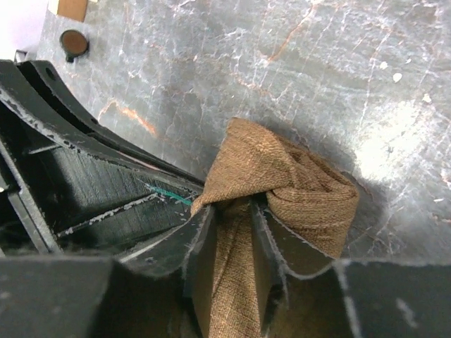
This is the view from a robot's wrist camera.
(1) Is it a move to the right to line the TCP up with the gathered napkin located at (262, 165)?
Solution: Yes.
